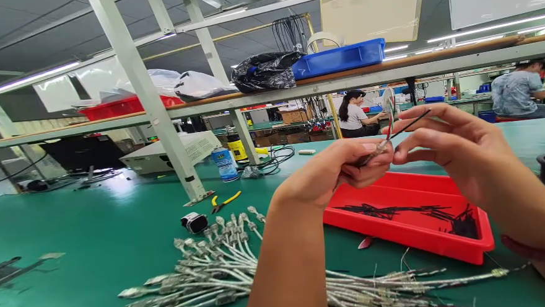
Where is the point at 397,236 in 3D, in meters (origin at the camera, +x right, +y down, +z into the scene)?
(0.207, 0.186, 0.312)

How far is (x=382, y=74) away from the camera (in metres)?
0.38

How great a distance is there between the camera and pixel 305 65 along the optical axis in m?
0.44

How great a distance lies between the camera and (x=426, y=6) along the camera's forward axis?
67.61 inches

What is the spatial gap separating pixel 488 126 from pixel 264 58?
52.6 cm

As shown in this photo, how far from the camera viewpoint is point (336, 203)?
0.52m

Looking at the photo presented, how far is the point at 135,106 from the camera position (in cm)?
87.7

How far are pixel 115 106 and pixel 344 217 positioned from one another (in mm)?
993

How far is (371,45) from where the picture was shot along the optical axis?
0.35 meters

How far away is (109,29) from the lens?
0.64 meters

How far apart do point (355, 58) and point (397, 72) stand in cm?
11.3

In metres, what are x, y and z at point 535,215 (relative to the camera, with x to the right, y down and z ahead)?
(0.173, 0.059, 0.096)

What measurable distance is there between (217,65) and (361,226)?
1076 mm

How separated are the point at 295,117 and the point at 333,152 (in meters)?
3.74

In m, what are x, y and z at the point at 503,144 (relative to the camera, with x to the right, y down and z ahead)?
(0.169, -0.005, 0.104)

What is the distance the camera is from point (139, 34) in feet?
9.80

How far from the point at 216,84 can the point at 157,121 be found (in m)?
0.26

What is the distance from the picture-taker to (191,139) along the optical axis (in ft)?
5.37
